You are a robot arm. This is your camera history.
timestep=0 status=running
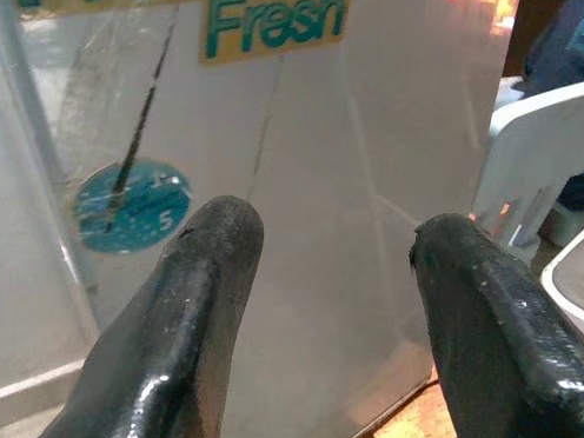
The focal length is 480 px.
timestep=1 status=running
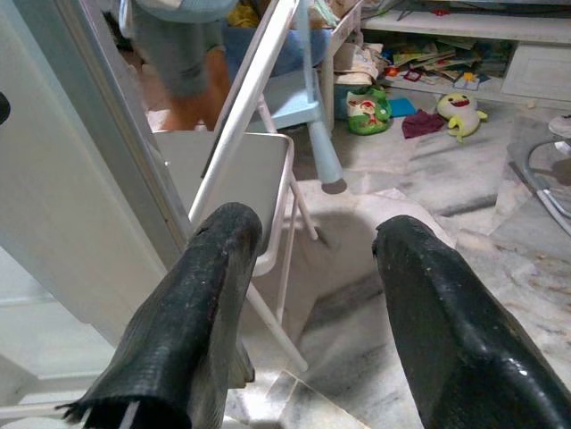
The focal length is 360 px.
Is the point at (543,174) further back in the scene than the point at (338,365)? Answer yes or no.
yes
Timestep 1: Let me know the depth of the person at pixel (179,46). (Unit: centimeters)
86.5 cm
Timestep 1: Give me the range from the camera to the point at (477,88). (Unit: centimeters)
150.0 cm
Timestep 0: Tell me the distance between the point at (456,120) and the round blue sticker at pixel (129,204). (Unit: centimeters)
31.2 cm
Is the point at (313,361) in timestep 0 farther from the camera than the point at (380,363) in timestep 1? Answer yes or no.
no
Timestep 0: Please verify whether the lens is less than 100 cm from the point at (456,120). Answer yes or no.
yes
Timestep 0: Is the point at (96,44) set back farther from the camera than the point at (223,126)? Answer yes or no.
no
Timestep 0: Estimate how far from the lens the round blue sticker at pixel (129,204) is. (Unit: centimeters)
28.8 cm
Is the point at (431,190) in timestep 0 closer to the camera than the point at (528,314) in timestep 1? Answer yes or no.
yes
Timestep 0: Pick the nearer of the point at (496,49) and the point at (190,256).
the point at (190,256)
